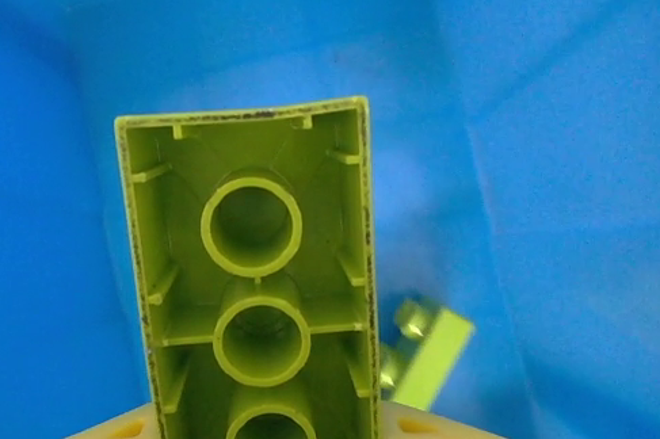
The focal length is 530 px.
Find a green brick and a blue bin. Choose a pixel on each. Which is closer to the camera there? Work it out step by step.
Green brick: at (250, 201), depth ≈ 8.4 cm
Blue bin: at (518, 38), depth ≈ 12.3 cm
Comparison: 8.4 < 12.3
Closer to the camera: green brick
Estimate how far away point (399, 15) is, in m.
0.18
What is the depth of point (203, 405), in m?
0.09
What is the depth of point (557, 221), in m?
0.12
